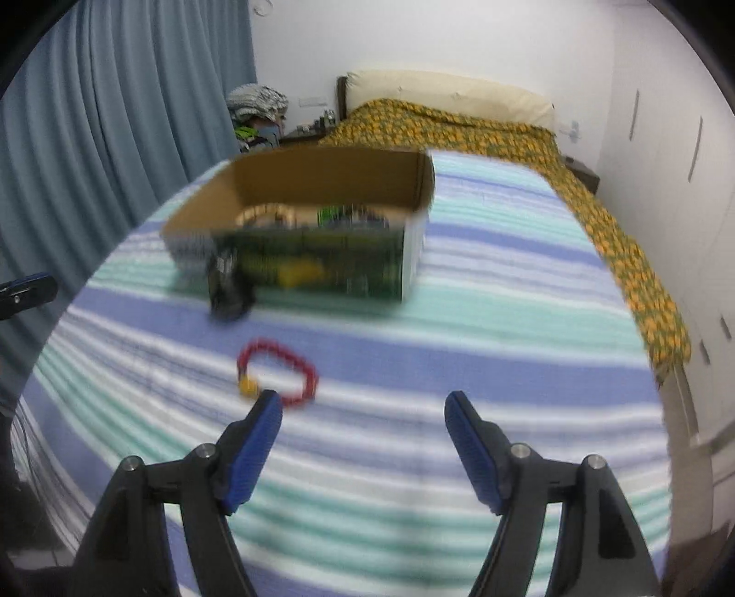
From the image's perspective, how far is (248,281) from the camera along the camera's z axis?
0.265 m

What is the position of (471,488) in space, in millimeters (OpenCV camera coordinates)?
(75, 118, 156)

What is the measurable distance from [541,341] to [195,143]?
6.551 ft

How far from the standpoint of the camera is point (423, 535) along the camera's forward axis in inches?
5.43

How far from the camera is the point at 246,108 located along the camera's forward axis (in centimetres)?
164.2

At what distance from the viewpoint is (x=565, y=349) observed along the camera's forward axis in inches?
8.59

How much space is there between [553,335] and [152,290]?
492mm

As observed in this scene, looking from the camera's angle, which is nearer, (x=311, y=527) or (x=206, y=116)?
(x=311, y=527)

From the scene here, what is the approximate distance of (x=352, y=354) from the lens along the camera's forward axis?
0.773 feet

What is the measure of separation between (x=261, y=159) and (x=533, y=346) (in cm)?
43.2

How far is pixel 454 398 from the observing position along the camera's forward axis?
0.340 feet

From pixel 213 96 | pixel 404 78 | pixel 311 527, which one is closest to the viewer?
pixel 311 527

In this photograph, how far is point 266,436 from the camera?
92 millimetres

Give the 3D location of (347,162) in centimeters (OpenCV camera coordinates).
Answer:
(-2.0, -21.4, 35.0)

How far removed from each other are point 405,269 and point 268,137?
2.342 m

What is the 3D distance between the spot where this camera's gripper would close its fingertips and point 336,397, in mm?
88

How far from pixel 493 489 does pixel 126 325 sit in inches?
15.94

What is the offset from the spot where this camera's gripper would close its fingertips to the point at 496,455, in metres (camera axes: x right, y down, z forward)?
(0.039, 0.005, -0.060)

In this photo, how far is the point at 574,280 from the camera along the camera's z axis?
27.6cm

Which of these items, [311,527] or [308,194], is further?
[308,194]

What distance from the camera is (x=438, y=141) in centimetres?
155.8

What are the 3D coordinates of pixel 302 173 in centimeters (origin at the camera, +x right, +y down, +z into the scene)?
(-8.6, -21.1, 37.4)

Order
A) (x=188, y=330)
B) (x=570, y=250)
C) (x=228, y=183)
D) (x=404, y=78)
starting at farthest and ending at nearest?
(x=404, y=78) > (x=228, y=183) > (x=570, y=250) > (x=188, y=330)

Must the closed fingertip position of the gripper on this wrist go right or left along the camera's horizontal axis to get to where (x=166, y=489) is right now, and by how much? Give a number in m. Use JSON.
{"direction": "left", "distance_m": 0.059}

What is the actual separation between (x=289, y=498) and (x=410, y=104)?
7.417ft

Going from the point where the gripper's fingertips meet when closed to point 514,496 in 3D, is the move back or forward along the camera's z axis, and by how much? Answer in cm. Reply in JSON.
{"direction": "back", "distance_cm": 7.6}

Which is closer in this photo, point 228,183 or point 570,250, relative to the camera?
point 570,250
